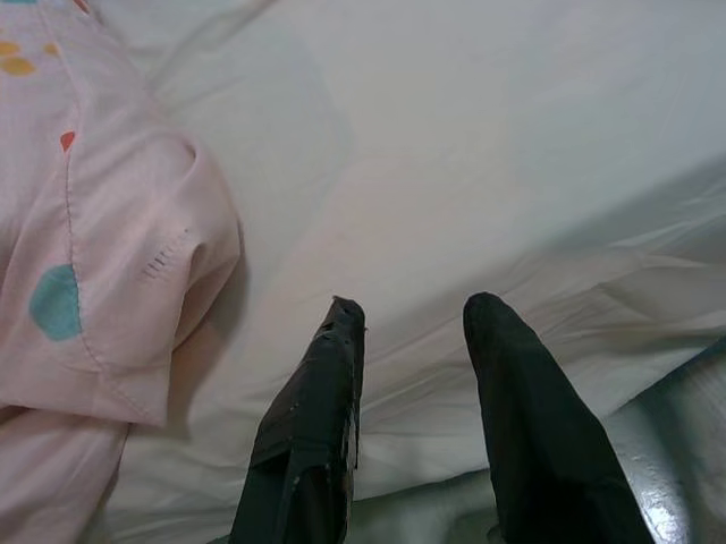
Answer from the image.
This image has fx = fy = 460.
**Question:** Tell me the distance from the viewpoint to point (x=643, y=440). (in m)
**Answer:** 0.542

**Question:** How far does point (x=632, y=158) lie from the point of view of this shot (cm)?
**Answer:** 22.4

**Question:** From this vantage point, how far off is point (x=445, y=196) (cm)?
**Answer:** 24.4

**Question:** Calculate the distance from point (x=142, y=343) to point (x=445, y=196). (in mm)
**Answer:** 160

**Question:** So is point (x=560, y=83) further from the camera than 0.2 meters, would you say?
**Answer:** yes

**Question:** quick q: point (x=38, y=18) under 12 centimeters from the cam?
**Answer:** no

